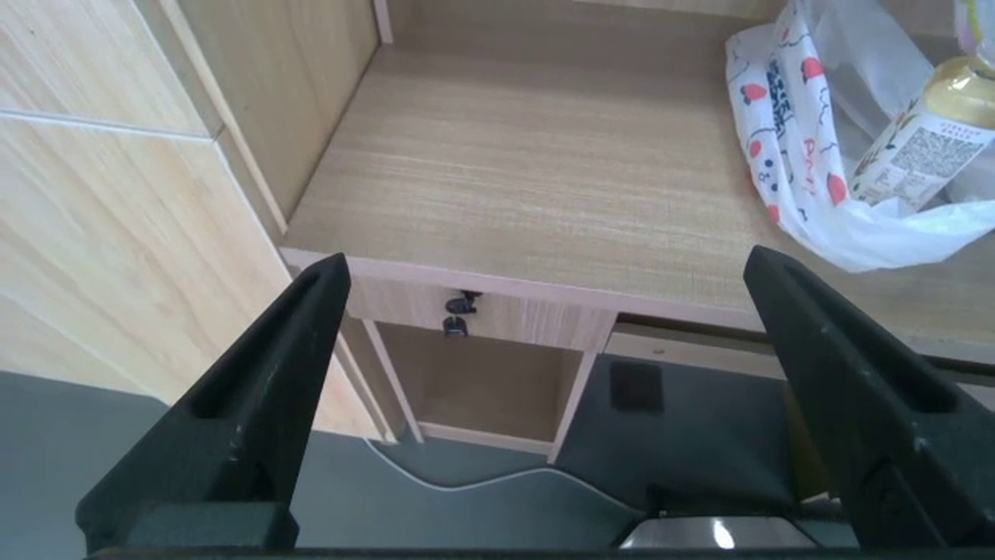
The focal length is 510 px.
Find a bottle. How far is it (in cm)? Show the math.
Pixel: (941, 133)
Edge pixels: (910, 107), (971, 160)
Apparent size = sqrt((971 - 910)^2 + (160 - 107)^2) = 81 px
Real size: about 6.3 cm
Depth = focal length * real size / apparent size = 510 * 6.3 / 81 = 39.7 cm
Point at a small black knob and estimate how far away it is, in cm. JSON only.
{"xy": [454, 325], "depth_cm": 50.1}
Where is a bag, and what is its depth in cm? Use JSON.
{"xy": [837, 45], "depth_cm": 53.2}
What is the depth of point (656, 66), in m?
0.611
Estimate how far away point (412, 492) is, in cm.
100.1
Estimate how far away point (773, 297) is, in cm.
11.8
